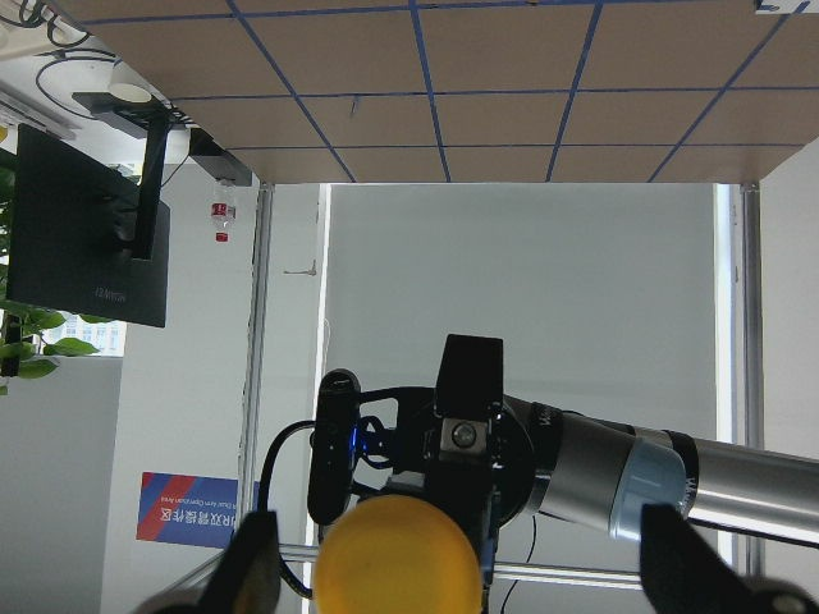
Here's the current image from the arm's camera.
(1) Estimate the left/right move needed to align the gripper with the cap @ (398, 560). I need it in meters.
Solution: left by 0.016 m
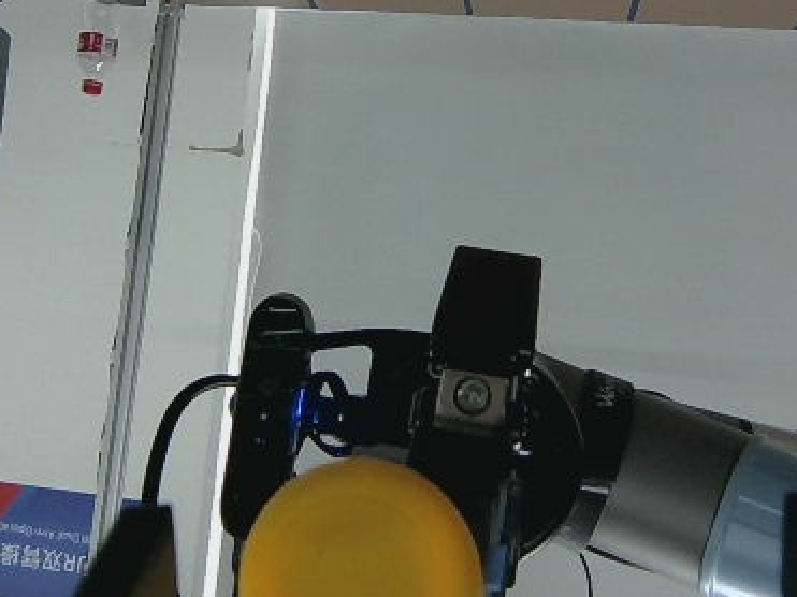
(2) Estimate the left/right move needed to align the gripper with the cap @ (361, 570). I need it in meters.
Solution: left by 0.018 m
